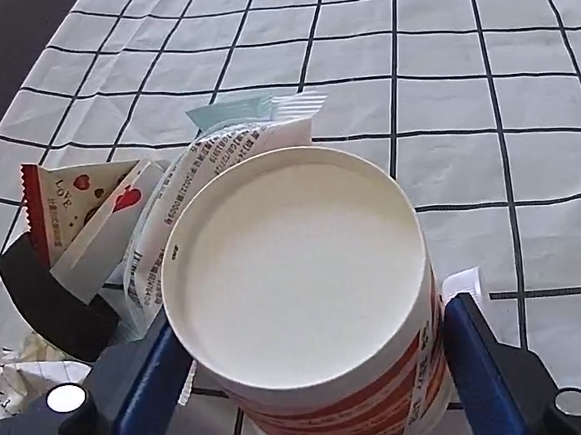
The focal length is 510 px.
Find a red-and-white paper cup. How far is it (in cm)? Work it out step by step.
Location: (299, 281)
Edges: (185, 346), (433, 274)
Size in the image = √((433 - 185)² + (346 - 274)²) = 258 px
Physical size ≈ 4.9 cm
Depth = focal length × physical size / size in the image = 510 × 4.9 / 258 = 9.7 cm
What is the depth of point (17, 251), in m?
0.17
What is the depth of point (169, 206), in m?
0.15
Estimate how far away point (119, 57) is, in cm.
29.6
